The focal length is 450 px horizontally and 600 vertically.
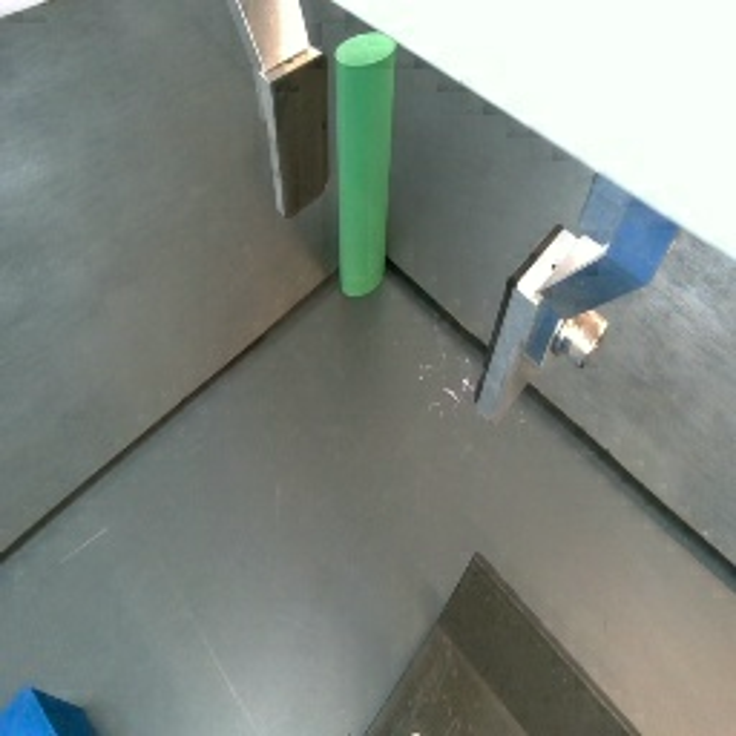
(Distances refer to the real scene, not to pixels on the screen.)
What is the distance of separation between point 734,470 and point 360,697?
24.9 centimetres

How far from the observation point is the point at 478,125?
364 mm

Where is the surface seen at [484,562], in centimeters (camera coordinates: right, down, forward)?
(6.9, 7.9, 24.7)

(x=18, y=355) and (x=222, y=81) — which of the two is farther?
(x=222, y=81)

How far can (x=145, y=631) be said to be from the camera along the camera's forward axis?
10.40 inches

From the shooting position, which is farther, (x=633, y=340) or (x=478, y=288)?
(x=478, y=288)

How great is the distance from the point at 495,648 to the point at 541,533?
0.076 metres

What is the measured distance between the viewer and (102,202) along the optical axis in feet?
0.989

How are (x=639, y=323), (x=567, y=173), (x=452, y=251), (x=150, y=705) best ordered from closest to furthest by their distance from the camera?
(x=150, y=705) → (x=639, y=323) → (x=567, y=173) → (x=452, y=251)

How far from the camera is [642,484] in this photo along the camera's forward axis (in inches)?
11.75

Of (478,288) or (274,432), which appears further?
(478,288)

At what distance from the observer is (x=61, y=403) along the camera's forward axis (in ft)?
0.958

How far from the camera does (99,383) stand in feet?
0.993

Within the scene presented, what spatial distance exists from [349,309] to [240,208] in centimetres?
10.7

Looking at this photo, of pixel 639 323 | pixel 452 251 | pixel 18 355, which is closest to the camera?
pixel 18 355

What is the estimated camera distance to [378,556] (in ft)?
0.941

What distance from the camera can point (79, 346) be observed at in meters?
0.296

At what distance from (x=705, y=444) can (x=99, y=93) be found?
0.431 metres

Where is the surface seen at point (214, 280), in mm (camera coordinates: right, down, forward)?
(-110, -52, 340)

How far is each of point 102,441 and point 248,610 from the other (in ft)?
0.443

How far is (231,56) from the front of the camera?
343 mm

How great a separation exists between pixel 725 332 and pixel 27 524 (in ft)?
1.479

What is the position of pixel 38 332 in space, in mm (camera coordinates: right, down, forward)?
(-205, -19, 285)
